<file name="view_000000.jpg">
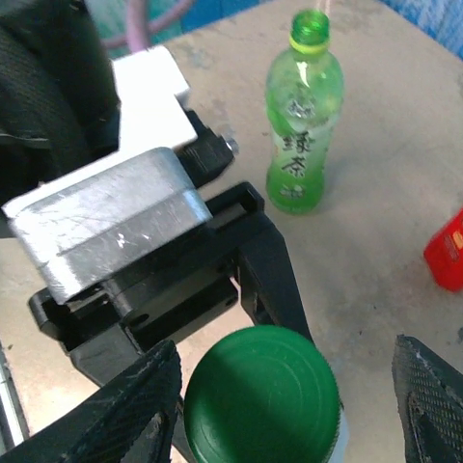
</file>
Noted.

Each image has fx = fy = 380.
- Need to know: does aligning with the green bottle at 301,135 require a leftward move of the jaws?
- no
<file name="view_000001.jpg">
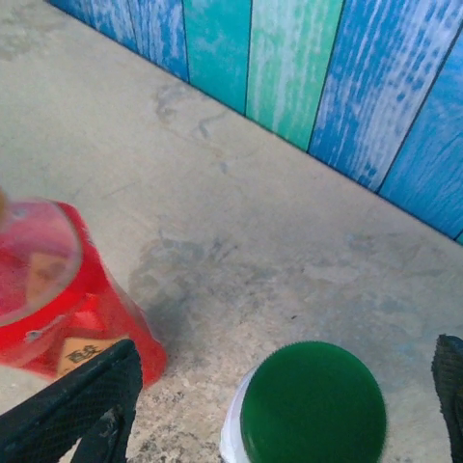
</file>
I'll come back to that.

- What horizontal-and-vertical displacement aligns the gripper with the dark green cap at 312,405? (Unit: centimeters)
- right: 0.7 cm / down: 1.4 cm
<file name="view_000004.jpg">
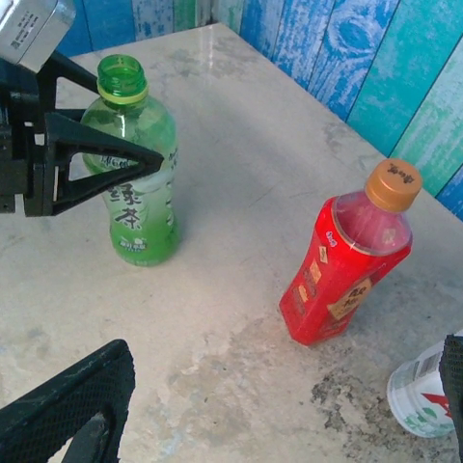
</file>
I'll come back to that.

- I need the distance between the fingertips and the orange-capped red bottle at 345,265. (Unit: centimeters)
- about 16.6 cm
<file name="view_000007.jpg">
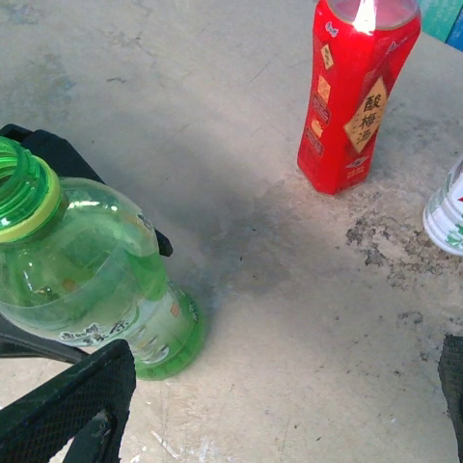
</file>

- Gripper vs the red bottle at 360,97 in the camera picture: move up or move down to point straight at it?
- up
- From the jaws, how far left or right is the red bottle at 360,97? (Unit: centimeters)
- right: 5.1 cm
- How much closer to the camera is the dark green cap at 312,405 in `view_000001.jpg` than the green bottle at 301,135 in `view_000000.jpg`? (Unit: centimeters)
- 22.6 cm
